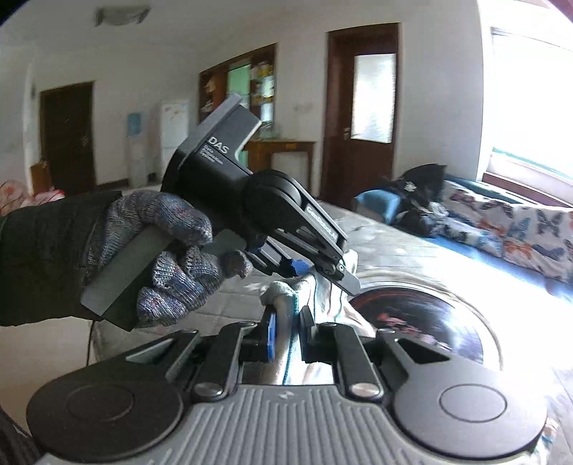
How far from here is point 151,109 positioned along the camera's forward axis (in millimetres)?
3835

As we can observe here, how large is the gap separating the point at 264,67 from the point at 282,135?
1108mm

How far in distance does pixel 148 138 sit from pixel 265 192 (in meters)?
4.91

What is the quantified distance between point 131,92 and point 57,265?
5.00m

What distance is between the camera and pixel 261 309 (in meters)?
0.36

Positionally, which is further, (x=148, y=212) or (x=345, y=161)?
(x=345, y=161)

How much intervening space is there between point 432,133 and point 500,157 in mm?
844

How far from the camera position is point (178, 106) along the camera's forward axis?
374.2 centimetres

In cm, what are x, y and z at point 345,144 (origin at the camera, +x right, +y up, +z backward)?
(65.9, 113.9, -273.4)

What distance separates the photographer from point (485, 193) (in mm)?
1527

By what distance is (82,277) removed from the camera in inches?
5.16

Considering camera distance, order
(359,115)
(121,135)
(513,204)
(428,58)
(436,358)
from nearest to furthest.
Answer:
(436,358) → (513,204) → (428,58) → (359,115) → (121,135)

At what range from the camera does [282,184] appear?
160mm

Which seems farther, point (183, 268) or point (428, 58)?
point (428, 58)

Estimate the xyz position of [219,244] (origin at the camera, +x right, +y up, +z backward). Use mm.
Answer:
(-45, 2, -180)

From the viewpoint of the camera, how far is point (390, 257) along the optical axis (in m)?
0.53

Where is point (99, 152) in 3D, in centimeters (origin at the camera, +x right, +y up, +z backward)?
(-322.8, 165.6, -359.7)

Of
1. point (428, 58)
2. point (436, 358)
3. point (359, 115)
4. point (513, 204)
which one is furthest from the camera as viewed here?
point (359, 115)

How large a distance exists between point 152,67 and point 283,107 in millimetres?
2809

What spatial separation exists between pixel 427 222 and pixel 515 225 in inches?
27.54

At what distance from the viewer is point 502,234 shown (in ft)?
4.45

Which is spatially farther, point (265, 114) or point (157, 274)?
point (265, 114)

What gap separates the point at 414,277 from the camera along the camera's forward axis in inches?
17.94
